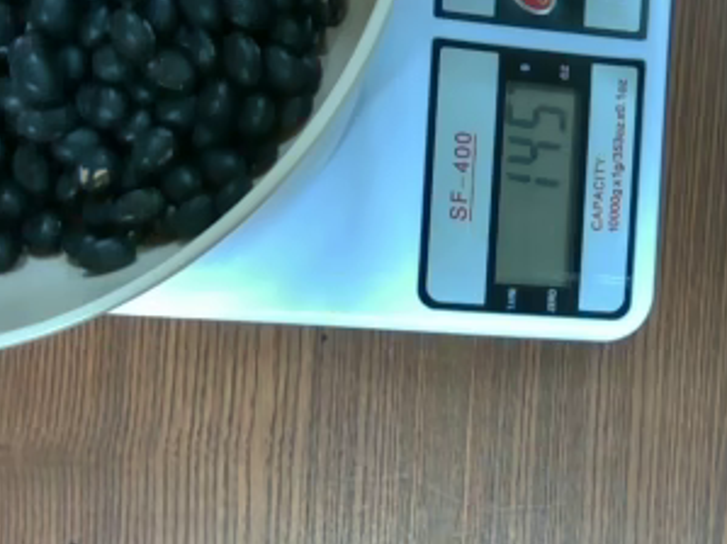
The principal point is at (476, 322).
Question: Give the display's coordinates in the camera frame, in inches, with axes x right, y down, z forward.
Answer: 0.6, -0.6, 8.0

